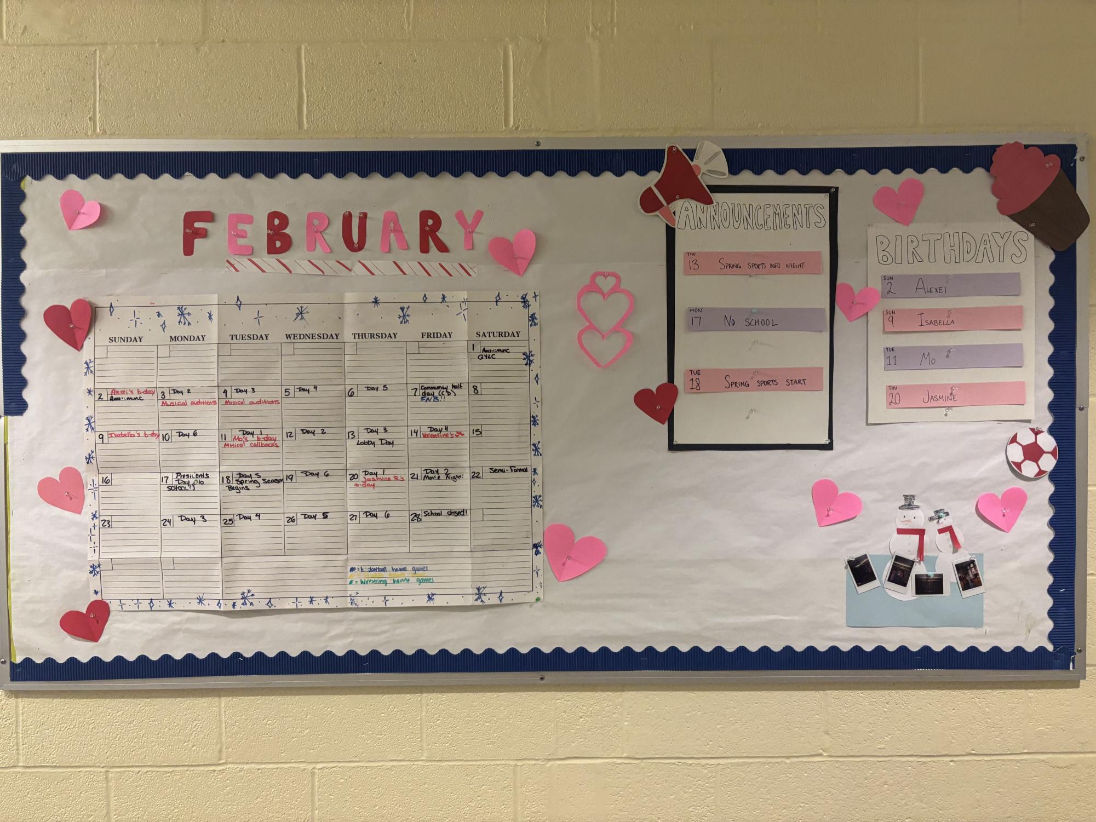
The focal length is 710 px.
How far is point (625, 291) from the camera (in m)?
1.532
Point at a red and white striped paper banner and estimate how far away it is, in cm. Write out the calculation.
Pixel: (350, 268)
Edges: (225, 263), (475, 270)
Size in the image = √((475 - 225)² + (270 - 263)²) = 250 px
True size ≈ 53.7 cm
Depth = focal length · true size / size in the image = 710 · 53.7 / 250 = 152.5 cm
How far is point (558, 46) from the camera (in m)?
1.534
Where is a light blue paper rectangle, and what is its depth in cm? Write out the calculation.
Pixel: (913, 608)
Edges: (845, 602), (982, 605)
Size in the image = √((982 - 845)² + (605 - 602)²) = 137 px
True size ≈ 29.9 cm
Depth = focal length · true size / size in the image = 710 · 29.9 / 137 = 155.0 cm
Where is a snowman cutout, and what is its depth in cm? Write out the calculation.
Pixel: (908, 541)
Edges: (905, 599), (911, 494)
Size in the image = √((911 - 905)² + (599 - 494)²) = 105 px
True size ≈ 22.9 cm
Depth = focal length · true size / size in the image = 710 · 22.9 / 105 = 154.8 cm
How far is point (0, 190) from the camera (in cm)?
152.3
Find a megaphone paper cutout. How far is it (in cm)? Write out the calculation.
Pixel: (683, 181)
Edges: (643, 213), (720, 148)
Size in the image = √((720 - 643)² + (213 - 148)²) = 101 px
True size ≈ 21.6 cm
Depth = focal length · true size / size in the image = 710 · 21.6 / 101 = 151.8 cm
